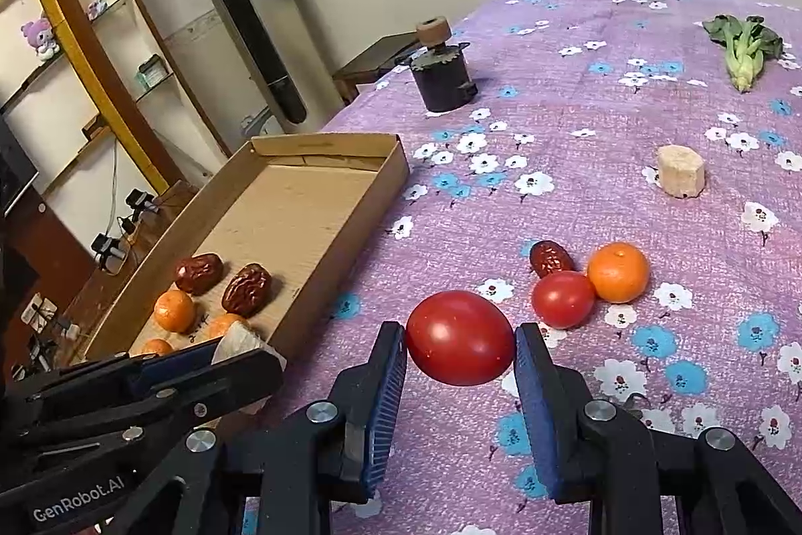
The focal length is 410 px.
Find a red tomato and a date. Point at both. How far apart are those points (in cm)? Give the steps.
Red tomato: at (460, 337), depth ~ 11.1 cm
Date: at (552, 259), depth ~ 22.3 cm
Offset in the image plane ~ 5.3 cm
Depth offset = 22.3 - 11.1 = 11.2 cm
Total distance = sqrt(offset in the image plane**2 + depth offset**2) = sqrt(5.3**2 + 11.2**2) = 12.4 cm
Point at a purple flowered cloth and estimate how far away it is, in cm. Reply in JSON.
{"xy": [781, 403], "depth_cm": 13.6}
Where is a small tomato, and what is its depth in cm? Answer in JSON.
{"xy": [564, 299], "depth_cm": 19.7}
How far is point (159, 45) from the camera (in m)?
1.375
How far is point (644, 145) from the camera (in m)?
0.288
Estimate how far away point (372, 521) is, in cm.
15.9
